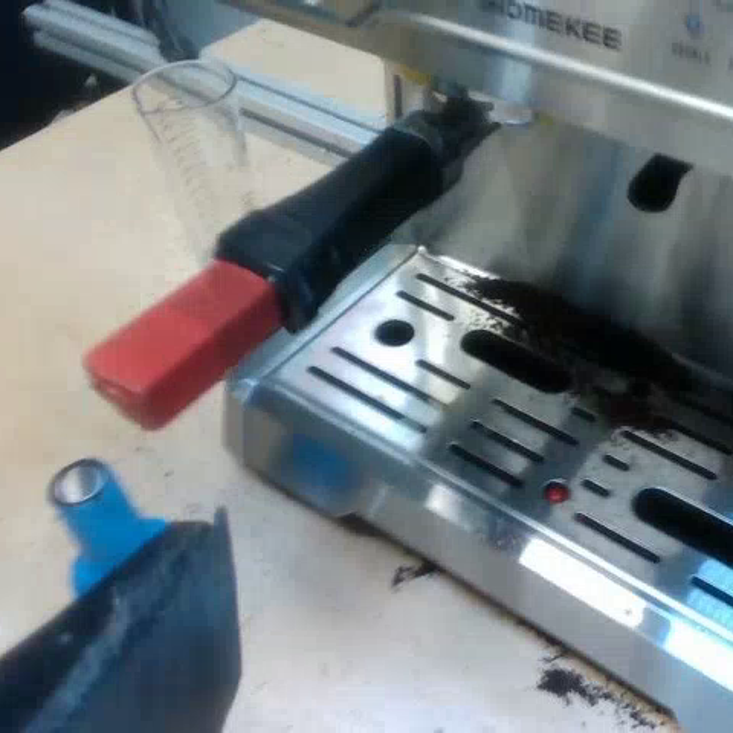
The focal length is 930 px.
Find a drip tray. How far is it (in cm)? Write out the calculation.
Pixel: (408, 419)
Endpoints: (479, 589), (607, 373)
Apparent span = √((607 - 479)² + (589 - 373)²) = 251 px
Real span ≈ 11.1 cm
Distance = focal length · real span / apparent span = 930 · 11.1 / 251 = 41.1 cm
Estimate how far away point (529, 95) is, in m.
0.24
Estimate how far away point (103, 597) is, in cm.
8.4
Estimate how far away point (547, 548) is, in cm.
35.2
